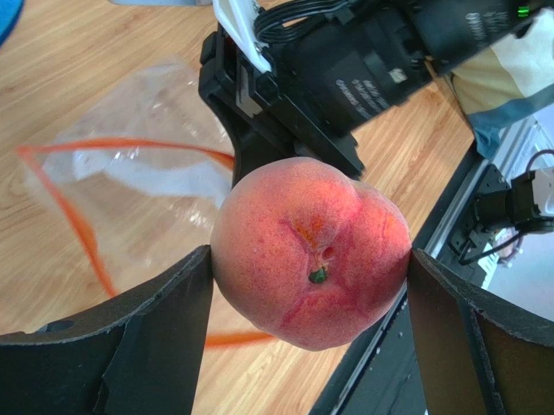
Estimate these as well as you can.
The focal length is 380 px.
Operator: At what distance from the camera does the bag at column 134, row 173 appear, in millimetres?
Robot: 389
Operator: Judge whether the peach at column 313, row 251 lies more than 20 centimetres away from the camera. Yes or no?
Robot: No
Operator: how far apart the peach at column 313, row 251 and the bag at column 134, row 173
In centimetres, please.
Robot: 30.9
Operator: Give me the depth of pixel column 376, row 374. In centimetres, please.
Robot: 46.8
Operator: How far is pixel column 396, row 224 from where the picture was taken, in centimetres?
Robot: 13.1
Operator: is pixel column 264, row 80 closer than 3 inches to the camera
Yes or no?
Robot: No
